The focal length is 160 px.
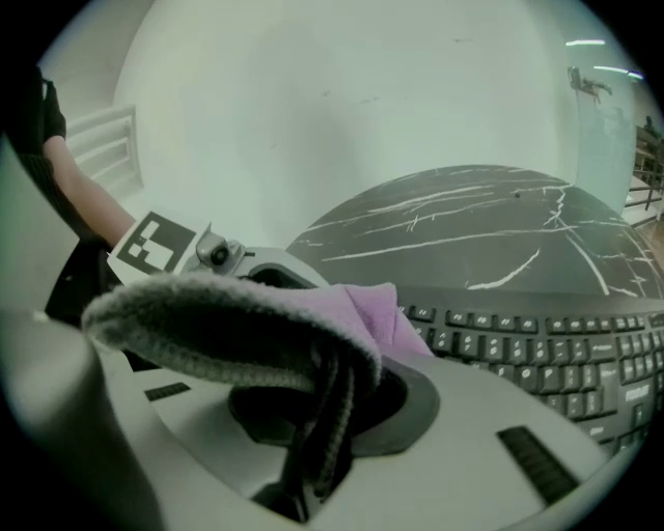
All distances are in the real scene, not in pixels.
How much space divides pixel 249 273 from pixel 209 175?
27.77 inches

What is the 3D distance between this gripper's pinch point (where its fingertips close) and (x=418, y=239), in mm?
203

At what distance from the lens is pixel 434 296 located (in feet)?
0.41

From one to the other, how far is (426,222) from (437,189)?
0.520ft

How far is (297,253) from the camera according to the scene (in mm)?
368

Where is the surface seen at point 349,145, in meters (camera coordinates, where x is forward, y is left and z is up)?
(0.449, -0.047, 0.393)

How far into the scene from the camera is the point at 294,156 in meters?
0.48

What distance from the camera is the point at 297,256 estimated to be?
0.35 meters

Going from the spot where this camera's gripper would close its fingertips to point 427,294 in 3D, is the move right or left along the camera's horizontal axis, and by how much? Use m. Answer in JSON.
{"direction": "right", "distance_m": 0.092}

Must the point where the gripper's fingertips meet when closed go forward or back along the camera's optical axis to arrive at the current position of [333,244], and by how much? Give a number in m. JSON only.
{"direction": "forward", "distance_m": 0.218}

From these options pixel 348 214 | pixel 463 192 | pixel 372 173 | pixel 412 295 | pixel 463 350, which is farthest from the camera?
pixel 372 173

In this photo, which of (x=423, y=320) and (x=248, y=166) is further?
(x=248, y=166)

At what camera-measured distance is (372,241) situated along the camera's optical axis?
0.895 feet

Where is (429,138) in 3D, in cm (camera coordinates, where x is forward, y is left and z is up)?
(37.8, -30.2, 40.3)

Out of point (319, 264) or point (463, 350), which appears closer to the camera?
point (463, 350)

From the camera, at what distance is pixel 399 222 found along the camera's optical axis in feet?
0.92

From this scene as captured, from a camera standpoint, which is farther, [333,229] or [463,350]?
[333,229]

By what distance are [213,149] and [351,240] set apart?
690 millimetres

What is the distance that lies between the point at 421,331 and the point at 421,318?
1.1cm

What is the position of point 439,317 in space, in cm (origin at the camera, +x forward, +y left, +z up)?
(11.0, -8.5, -4.4)

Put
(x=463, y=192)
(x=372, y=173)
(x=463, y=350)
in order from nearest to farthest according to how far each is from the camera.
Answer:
(x=463, y=350)
(x=463, y=192)
(x=372, y=173)

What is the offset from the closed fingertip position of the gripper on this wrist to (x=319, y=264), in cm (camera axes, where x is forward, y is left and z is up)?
(18.1, 2.2, 5.0)

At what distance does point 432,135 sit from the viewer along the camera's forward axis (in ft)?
1.21

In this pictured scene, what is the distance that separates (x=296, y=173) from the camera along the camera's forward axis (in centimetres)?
51.9

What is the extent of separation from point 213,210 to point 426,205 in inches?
28.83

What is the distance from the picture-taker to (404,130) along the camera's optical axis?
384 mm

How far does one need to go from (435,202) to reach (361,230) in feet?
0.55
